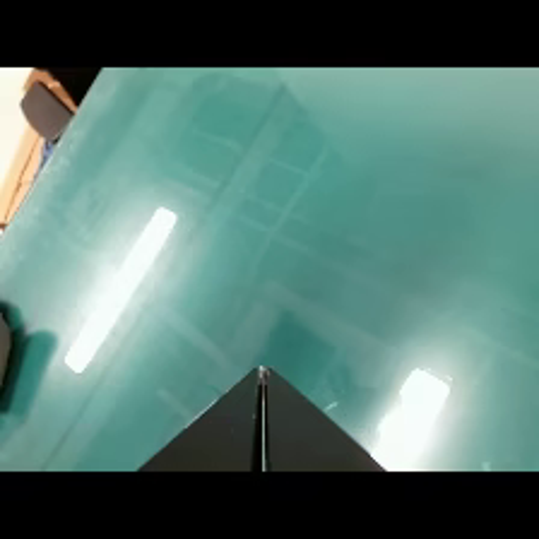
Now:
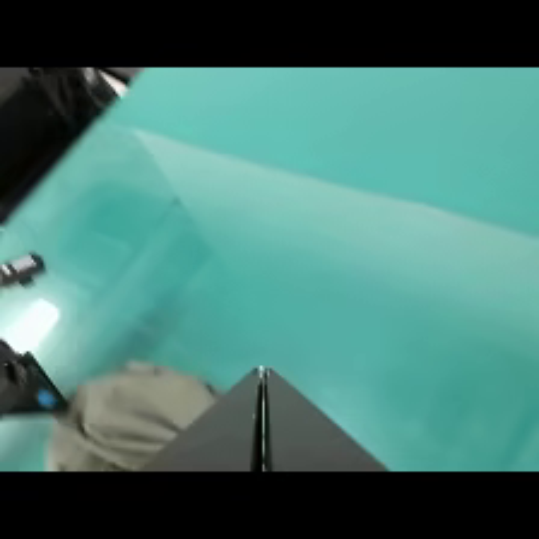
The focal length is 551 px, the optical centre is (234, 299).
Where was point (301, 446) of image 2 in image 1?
on the gripper
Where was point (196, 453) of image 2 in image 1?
on the gripper
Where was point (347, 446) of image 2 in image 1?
on the gripper
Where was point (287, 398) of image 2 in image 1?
on the gripper
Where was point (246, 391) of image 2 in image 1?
on the gripper
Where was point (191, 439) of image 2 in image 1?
on the gripper
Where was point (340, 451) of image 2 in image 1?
on the gripper
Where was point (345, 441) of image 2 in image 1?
on the gripper
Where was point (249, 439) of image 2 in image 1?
on the gripper
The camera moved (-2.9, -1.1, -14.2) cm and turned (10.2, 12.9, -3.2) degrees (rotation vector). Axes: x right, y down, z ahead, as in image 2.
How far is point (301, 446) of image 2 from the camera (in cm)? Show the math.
In image 1: it moves with the camera, so can't triangulate
Estimated depth ≈ 11.4 cm
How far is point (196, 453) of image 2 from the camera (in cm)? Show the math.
In image 1: it moves with the camera, so can't triangulate
Estimated depth ≈ 11.1 cm
